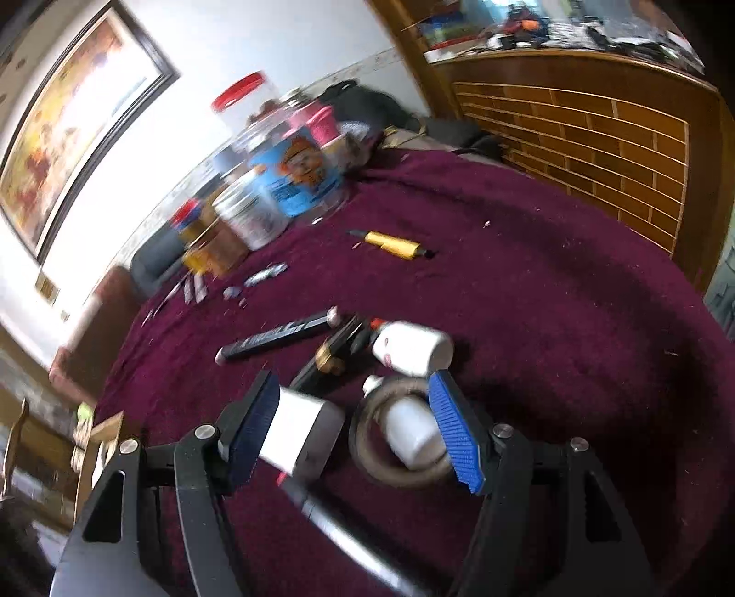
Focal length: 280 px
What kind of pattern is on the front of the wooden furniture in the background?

A brick-like pattern with light lines

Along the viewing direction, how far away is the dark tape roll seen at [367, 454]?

~120 mm

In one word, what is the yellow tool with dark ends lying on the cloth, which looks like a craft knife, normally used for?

Cutting

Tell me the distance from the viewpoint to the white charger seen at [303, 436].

~144 mm

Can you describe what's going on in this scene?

A two-fingered gripper is held over a surface covered with a dark purple cloth, where pens, small white bottles, a roll of tape and a white block-shaped object lie scattered. Plastic jars are gathered at the far side near a wall with a framed picture. A wooden piece of furniture with a cluttered top stands in the background.

